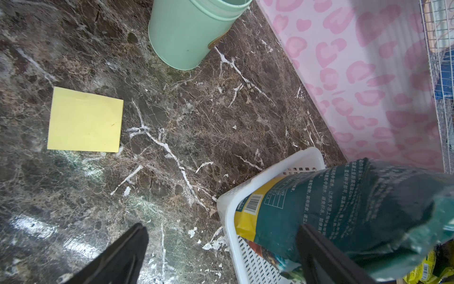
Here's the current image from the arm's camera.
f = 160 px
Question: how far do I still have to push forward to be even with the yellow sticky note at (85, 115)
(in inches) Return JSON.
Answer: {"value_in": 5.8}

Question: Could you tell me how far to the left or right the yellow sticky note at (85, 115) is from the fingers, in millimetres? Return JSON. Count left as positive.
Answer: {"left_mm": 185}

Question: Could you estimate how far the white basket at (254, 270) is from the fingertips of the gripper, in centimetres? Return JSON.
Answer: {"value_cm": 35.0}

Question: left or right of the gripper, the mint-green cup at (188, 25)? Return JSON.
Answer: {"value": "left"}

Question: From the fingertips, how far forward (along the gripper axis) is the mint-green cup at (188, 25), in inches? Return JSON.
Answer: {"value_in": 7.1}

